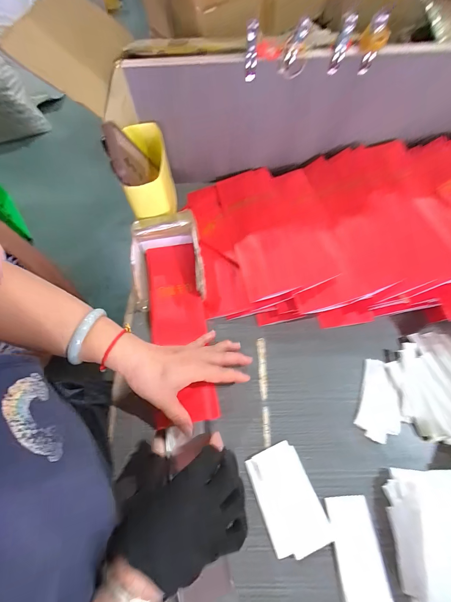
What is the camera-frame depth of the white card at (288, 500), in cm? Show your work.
Edges: (263, 450), (310, 554)
True size across the view ≈ 13.1 cm
Apparent size = √((310 − 263)² + (554 − 450)²) = 114 px
Focal length ≈ 270 px
Depth = focal length × true size ÷ apparent size = 270 × 13.1 ÷ 114 = 31.0 cm
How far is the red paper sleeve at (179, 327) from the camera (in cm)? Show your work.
Edges: (165, 246), (193, 422)
True size across the view ≈ 26.5 cm
Apparent size = √((193 − 165)² + (422 − 246)²) = 178 px
Depth = focal length × true size ÷ apparent size = 270 × 26.5 ÷ 178 = 40.2 cm
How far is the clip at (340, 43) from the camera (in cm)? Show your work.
Edges: (353, 11), (331, 74)
True size across the view ≈ 8.9 cm
Apparent size = √((353 − 331)² + (74 − 11)²) = 67 px
Depth = focal length × true size ÷ apparent size = 270 × 8.9 ÷ 67 = 35.9 cm
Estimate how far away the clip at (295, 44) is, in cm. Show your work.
Edges: (303, 18), (289, 79)
True size across the view ≈ 8.4 cm
Apparent size = √((303 − 289)² + (79 − 18)²) = 63 px
Depth = focal length × true size ÷ apparent size = 270 × 8.4 ÷ 63 = 36.0 cm
